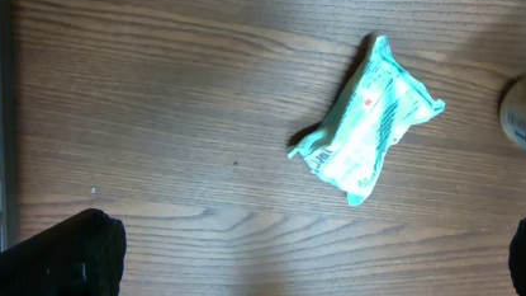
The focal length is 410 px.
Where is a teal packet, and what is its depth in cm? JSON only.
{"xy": [385, 102], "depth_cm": 31.3}
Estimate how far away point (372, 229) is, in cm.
38.5
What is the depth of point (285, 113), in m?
0.340
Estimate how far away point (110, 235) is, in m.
0.097
